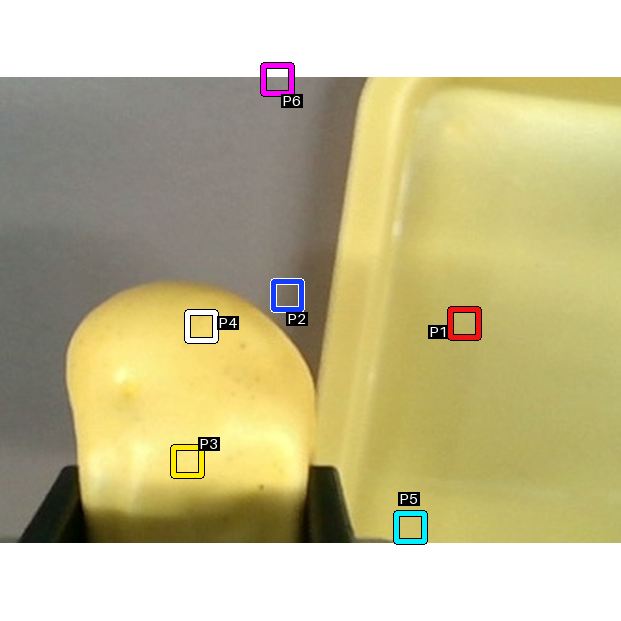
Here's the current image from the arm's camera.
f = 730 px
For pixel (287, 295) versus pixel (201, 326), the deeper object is pixel (287, 295).
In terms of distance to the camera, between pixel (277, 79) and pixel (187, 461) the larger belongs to pixel (277, 79).
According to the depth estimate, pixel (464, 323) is 29.5cm from the camera.
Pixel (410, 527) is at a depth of 32.3cm.
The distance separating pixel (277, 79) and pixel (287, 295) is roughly 8.4cm.
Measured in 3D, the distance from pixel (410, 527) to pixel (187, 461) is 21.2cm.
